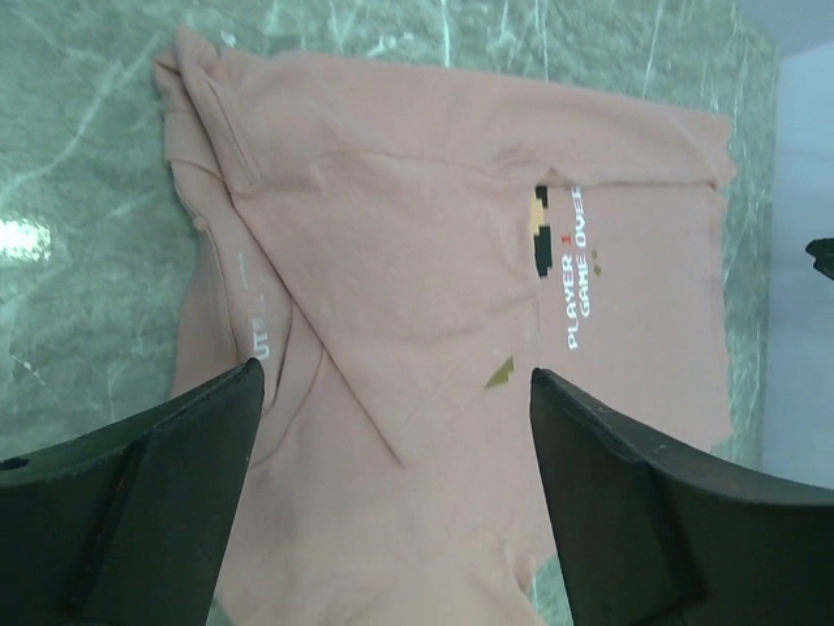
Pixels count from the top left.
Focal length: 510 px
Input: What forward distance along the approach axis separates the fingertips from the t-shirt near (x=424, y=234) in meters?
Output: Approximately 0.165 meters.
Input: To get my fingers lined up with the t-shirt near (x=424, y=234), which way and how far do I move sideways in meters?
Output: 0.009 meters to the right or so.
